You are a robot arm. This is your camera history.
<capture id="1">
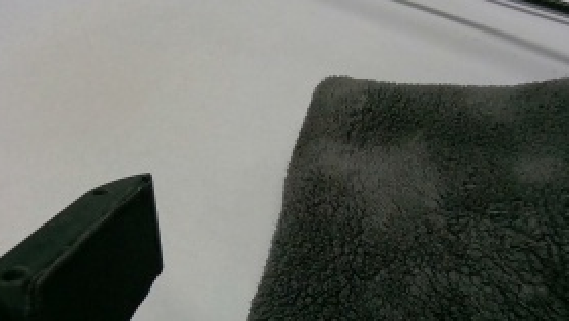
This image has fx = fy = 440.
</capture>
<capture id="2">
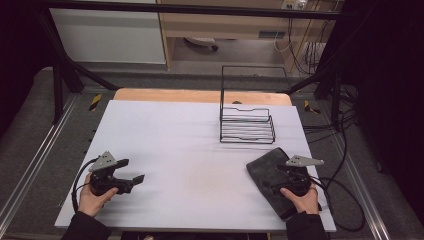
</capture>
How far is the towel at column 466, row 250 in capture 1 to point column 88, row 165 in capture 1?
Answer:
approx. 170 mm
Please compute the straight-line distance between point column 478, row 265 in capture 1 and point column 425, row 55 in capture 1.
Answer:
approx. 110 mm
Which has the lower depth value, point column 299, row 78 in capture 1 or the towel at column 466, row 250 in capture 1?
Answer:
the towel at column 466, row 250 in capture 1
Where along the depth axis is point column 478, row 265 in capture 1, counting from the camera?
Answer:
approx. 116 mm
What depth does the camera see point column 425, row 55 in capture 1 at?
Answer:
approx. 194 mm
